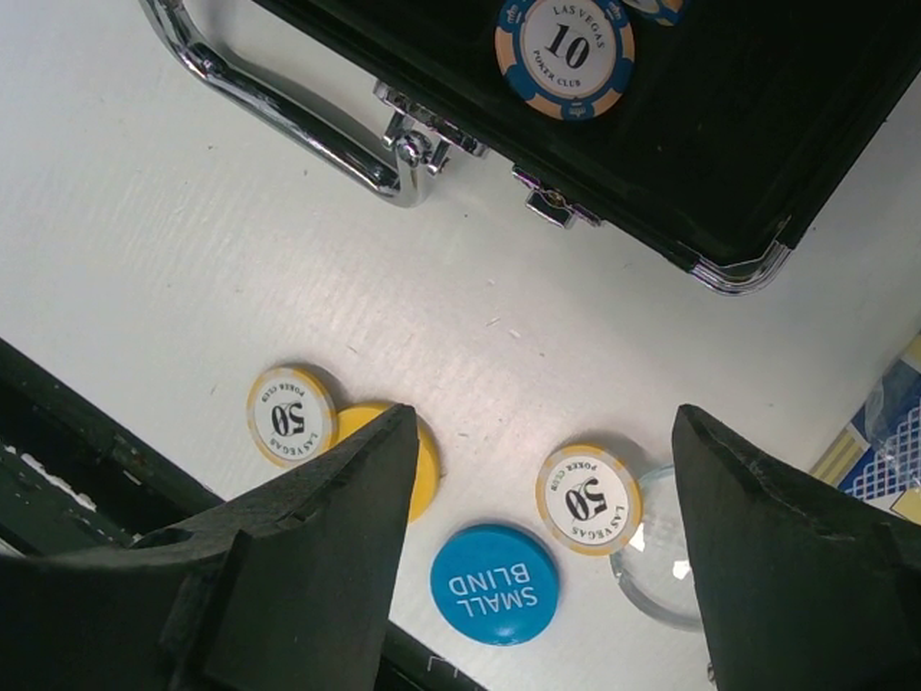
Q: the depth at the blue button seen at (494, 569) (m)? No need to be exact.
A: 0.23 m.
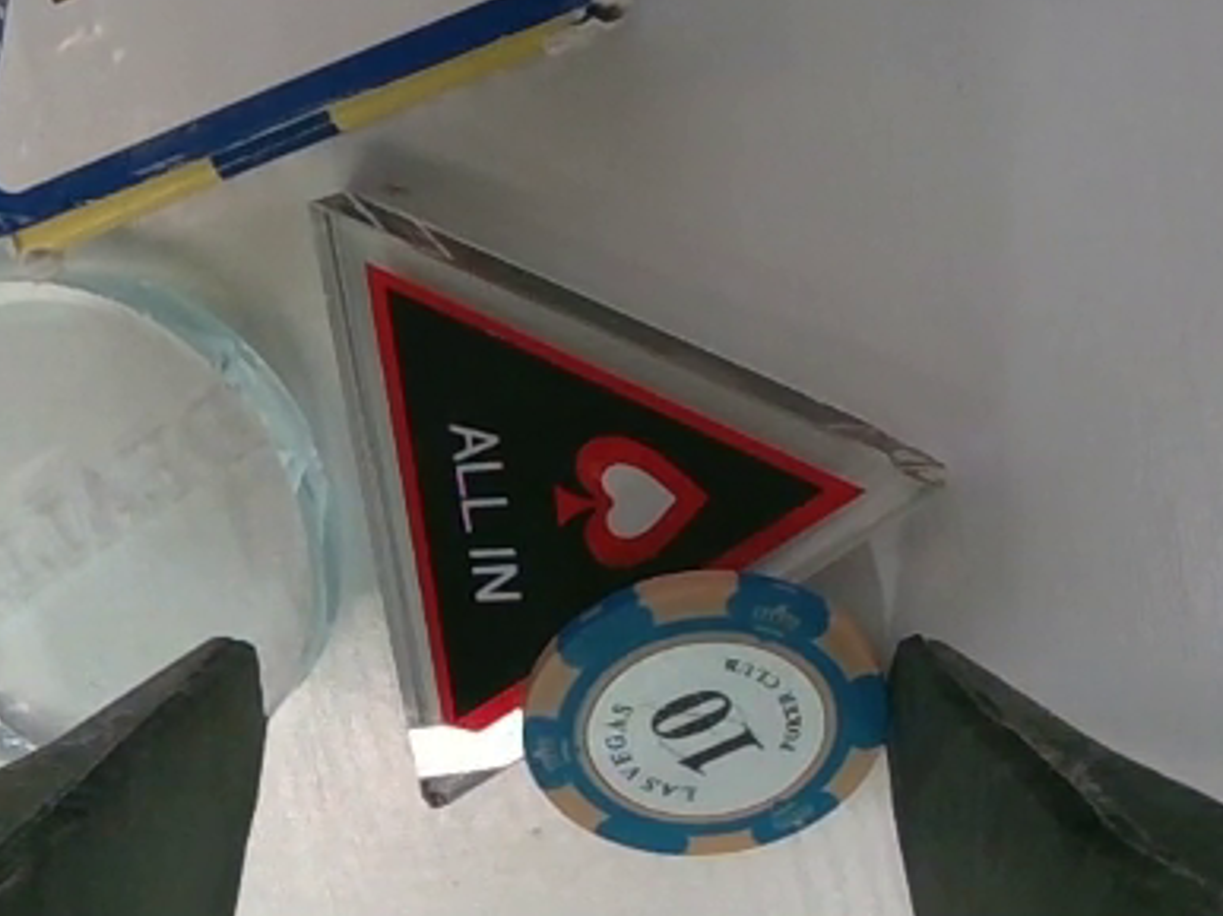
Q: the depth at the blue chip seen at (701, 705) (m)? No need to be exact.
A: 0.14 m.
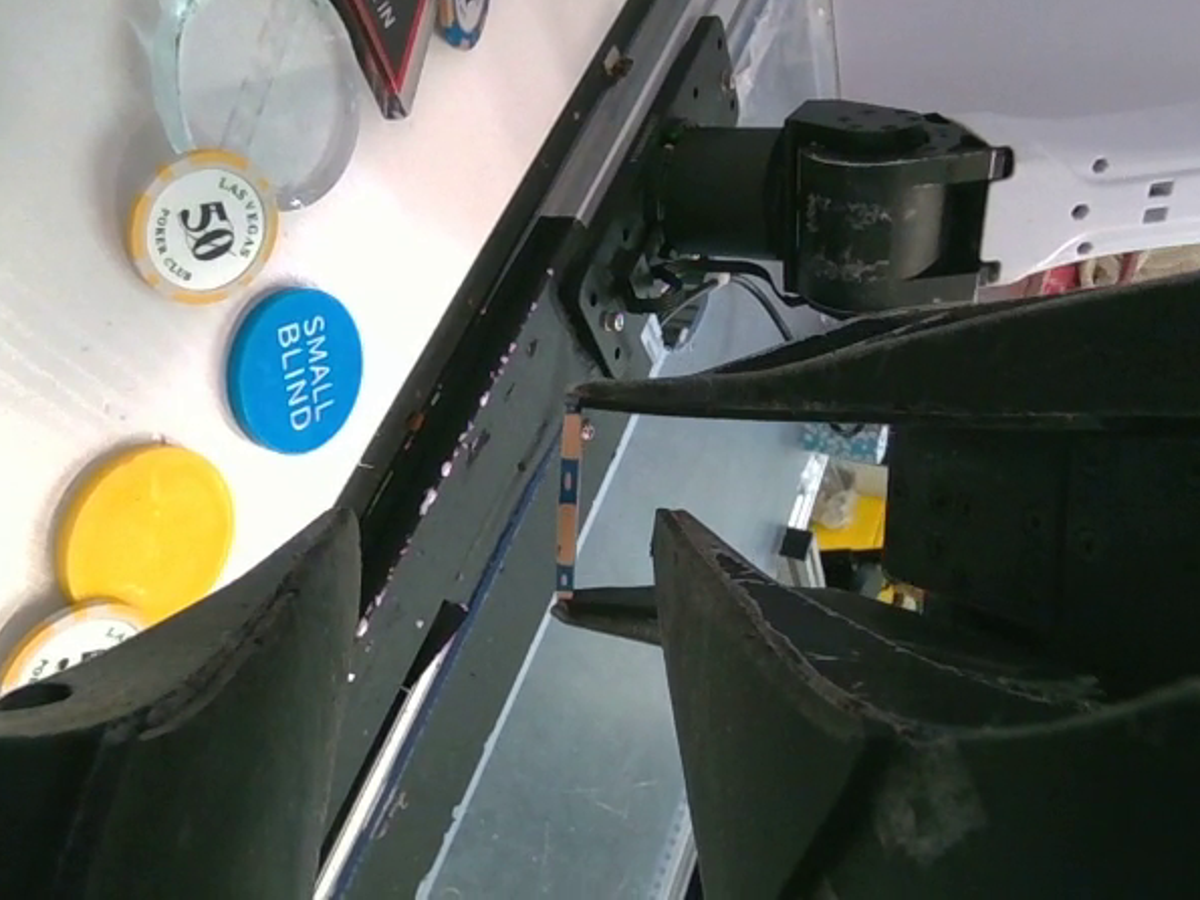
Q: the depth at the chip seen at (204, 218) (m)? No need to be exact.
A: 0.22 m.
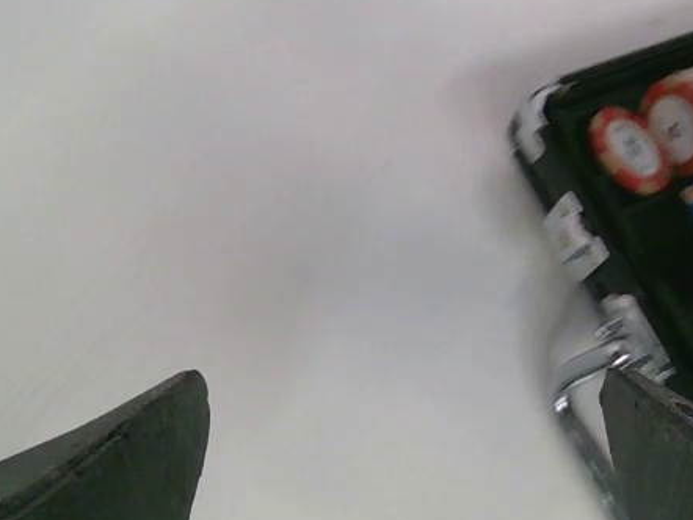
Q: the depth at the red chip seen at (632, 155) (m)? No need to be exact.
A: 0.26 m.
